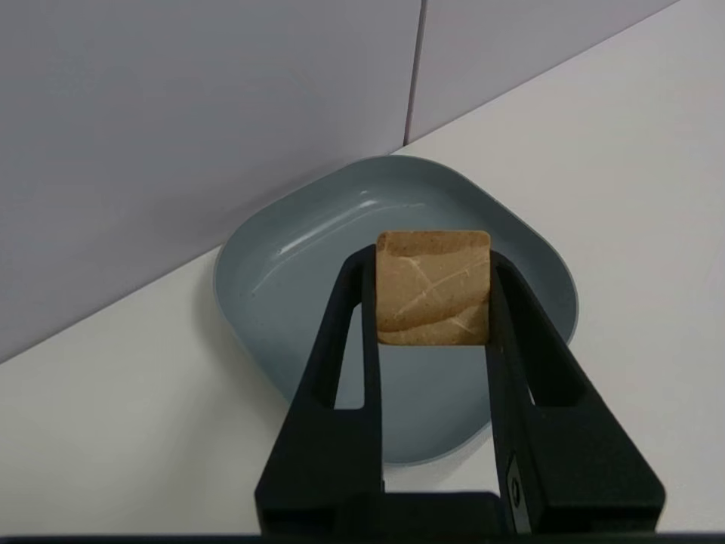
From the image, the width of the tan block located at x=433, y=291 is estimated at 2.6 centimetres.
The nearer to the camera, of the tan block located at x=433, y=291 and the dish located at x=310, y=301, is the tan block.
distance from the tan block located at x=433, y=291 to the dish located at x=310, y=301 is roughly 11.9 centimetres
